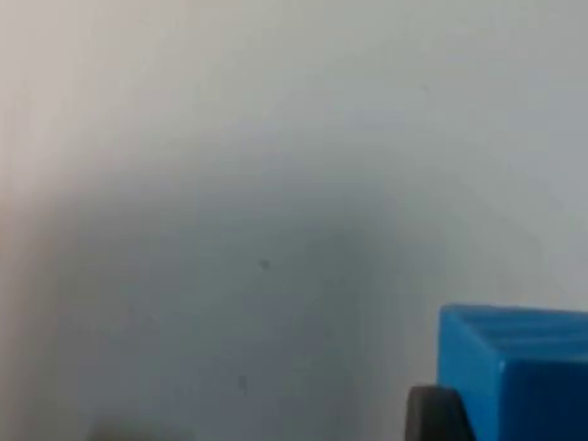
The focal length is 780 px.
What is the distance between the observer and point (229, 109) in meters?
0.48

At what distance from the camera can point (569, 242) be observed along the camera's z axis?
0.41 m

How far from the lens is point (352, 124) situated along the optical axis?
462 millimetres

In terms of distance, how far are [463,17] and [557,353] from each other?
407 millimetres

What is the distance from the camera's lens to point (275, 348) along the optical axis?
416 millimetres

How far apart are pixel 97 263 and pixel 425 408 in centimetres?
37.3

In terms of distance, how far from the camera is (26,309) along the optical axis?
1.479 ft

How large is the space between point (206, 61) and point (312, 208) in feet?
0.41

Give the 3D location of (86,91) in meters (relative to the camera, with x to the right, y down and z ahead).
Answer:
(-0.132, -0.082, 0.504)

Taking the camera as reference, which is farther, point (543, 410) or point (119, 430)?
point (119, 430)

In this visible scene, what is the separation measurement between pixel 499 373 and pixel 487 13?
0.41 metres

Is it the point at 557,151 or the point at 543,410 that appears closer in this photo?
the point at 543,410

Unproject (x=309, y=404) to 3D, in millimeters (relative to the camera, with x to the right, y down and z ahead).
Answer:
(8, 95, 401)

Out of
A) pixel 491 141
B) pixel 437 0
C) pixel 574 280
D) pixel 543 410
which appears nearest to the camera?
pixel 543 410

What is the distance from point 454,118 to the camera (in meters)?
0.45

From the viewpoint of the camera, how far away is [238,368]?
16.34 inches

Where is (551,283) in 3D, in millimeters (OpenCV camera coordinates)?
(135, 33, 403)

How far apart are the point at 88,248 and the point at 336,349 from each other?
0.16 m

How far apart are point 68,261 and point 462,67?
258mm

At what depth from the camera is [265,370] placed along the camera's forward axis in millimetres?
412

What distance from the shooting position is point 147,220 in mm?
461

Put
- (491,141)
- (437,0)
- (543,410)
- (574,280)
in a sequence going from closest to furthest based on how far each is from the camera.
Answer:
1. (543,410)
2. (574,280)
3. (491,141)
4. (437,0)

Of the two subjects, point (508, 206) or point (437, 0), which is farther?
point (437, 0)
